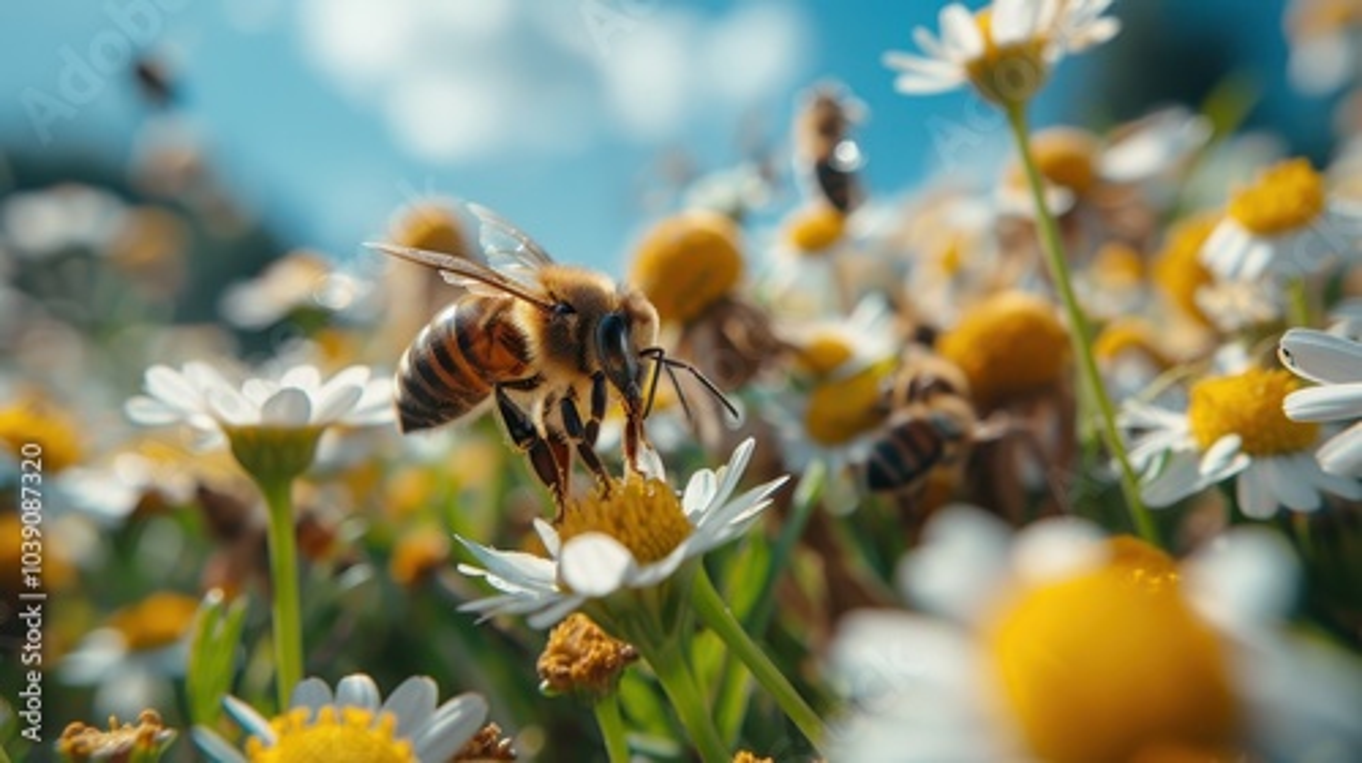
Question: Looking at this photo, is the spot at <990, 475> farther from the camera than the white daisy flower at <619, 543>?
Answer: yes

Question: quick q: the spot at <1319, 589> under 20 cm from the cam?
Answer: yes

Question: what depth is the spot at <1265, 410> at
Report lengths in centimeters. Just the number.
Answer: 12.3

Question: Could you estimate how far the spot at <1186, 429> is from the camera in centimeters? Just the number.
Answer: 12.6

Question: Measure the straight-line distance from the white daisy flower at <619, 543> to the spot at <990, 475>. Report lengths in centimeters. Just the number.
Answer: 4.4

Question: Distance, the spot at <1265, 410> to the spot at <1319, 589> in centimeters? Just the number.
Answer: 1.1

